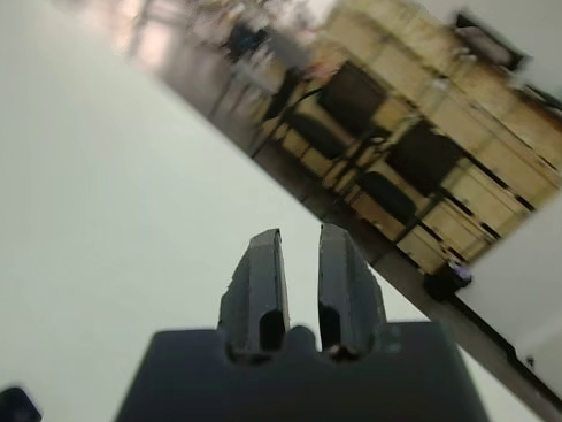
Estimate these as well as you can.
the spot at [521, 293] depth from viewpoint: 2.27m
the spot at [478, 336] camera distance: 2.32m
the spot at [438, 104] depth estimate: 2.57m
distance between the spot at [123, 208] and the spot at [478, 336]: 2.69m
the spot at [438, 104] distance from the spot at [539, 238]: 1.20m
